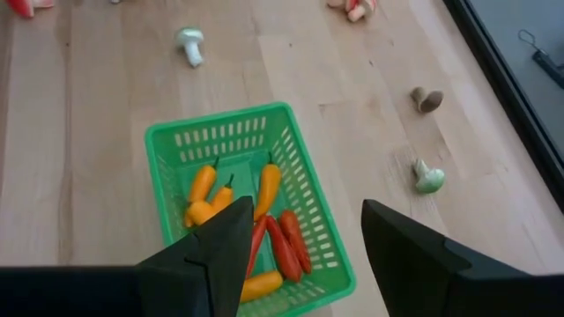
**Question:** my fingertips and the green basket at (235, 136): how far apart? I need it in mm. Roughly is fine. Return JSON.
**Answer:** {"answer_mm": 150}

